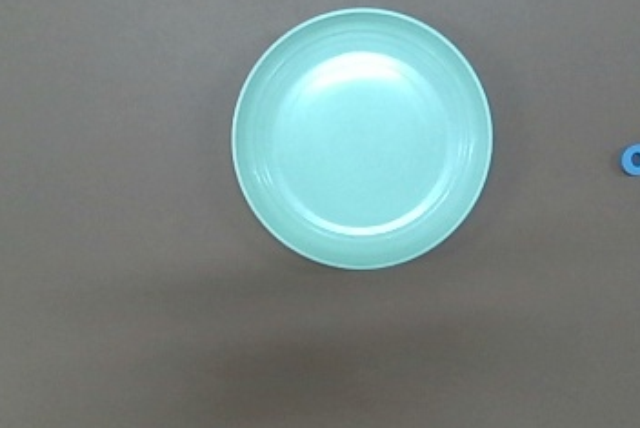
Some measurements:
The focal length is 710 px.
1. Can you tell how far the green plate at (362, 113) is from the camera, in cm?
The depth is 55.3 cm.
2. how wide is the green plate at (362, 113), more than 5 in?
Yes.
